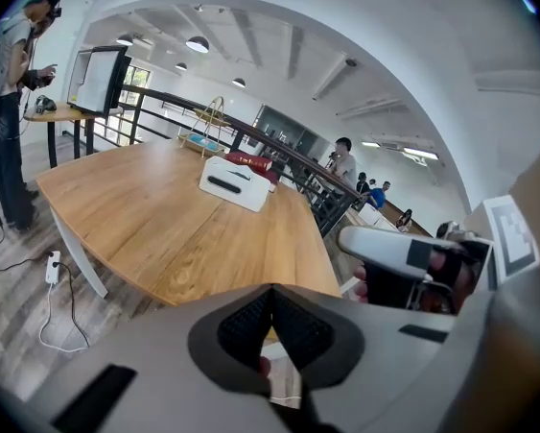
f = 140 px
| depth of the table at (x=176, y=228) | 31.6 cm |
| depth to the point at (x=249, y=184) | 49.7 cm |
